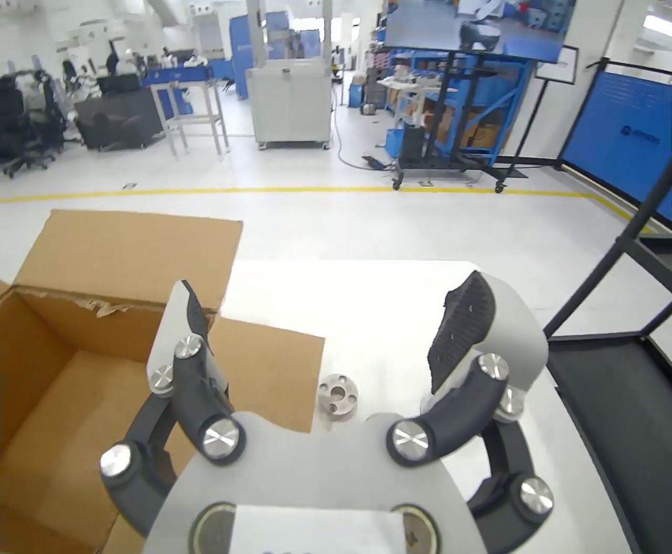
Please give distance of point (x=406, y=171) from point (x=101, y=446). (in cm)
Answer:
approx. 258 centimeters
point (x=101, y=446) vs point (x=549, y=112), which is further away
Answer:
point (x=549, y=112)
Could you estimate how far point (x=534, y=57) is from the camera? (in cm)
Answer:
approx. 168 centimeters
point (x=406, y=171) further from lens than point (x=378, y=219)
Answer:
yes
